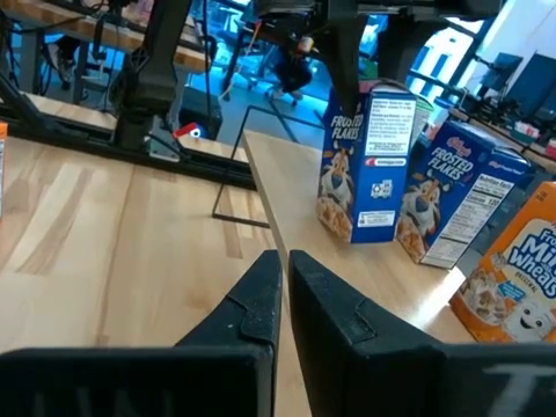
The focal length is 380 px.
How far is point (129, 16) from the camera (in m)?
1.62
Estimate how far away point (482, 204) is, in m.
0.32
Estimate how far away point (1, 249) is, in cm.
39.0
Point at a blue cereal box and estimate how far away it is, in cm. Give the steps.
Location: (468, 172)
Endpoints: (406, 249), (492, 138)
Apparent span = √((492 − 406)² + (249 − 138)²) = 140 px
True span ≈ 12.4 cm
Distance from the camera = focal length × true span / apparent span = 380 × 12.4 / 140 = 33.7 cm
